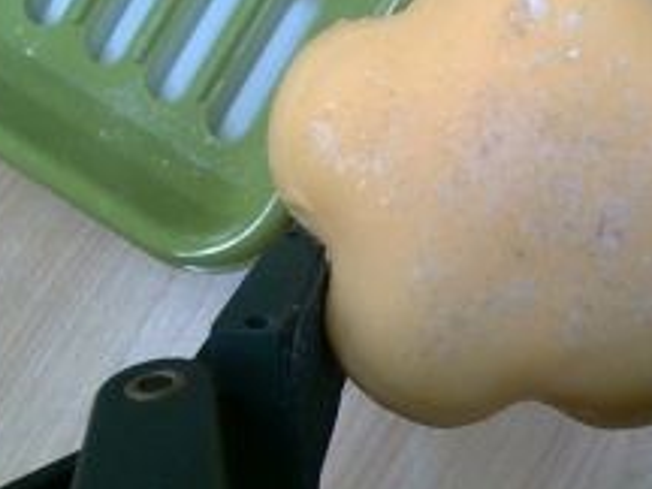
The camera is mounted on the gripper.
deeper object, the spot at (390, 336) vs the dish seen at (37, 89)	The dish seen at (37, 89)
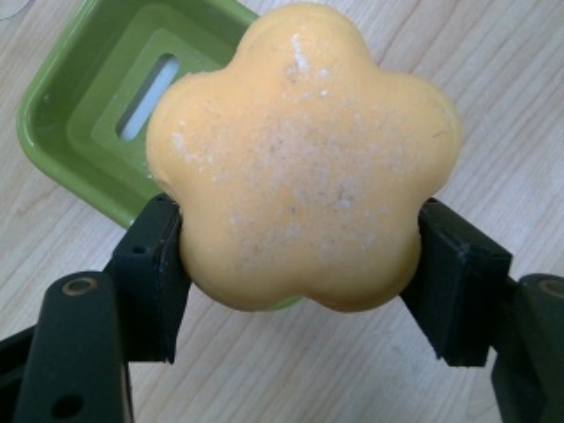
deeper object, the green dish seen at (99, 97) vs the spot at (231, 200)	The green dish seen at (99, 97)
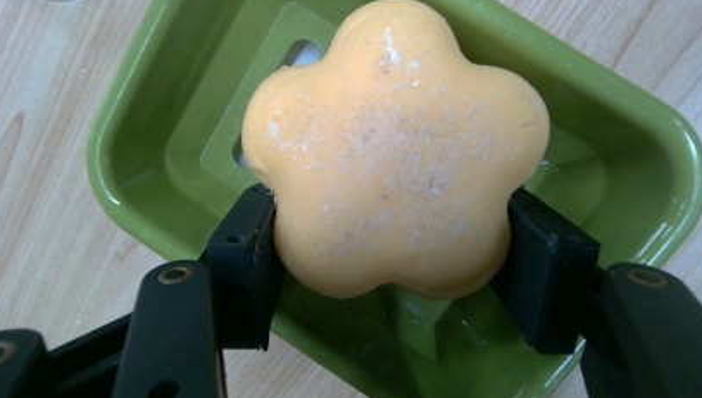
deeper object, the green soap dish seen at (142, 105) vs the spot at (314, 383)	The spot at (314, 383)
